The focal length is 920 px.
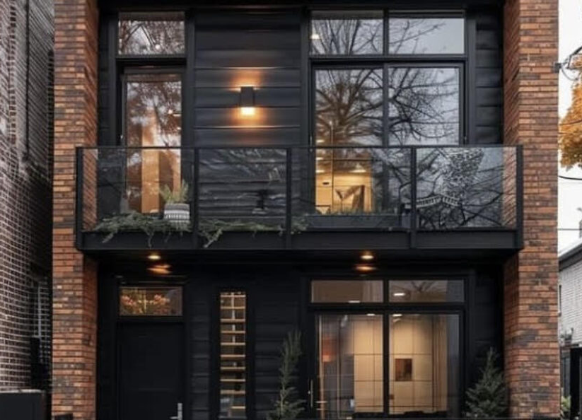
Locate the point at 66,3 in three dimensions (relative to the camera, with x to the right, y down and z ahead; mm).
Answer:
(-2747, -2535, 11331)

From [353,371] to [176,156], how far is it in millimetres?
3476

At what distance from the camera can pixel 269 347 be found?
1170cm

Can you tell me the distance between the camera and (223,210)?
11.1 m

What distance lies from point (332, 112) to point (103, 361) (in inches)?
170

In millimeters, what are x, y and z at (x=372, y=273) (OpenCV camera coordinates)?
(1036, 815, 11742)

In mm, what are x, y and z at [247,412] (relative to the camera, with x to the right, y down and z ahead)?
(-540, 2539, 11595)

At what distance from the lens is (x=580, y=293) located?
33.5 metres

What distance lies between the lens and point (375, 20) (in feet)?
38.7

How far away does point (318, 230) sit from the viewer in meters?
10.9

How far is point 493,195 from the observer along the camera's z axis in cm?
1094

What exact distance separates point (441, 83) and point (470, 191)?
163 centimetres

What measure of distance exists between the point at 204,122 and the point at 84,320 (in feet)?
9.46

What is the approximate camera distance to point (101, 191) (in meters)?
11.1

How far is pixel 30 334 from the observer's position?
479 inches

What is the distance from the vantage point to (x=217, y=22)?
11818 millimetres

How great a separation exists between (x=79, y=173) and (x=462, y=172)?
456 centimetres

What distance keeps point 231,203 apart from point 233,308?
61.0 inches
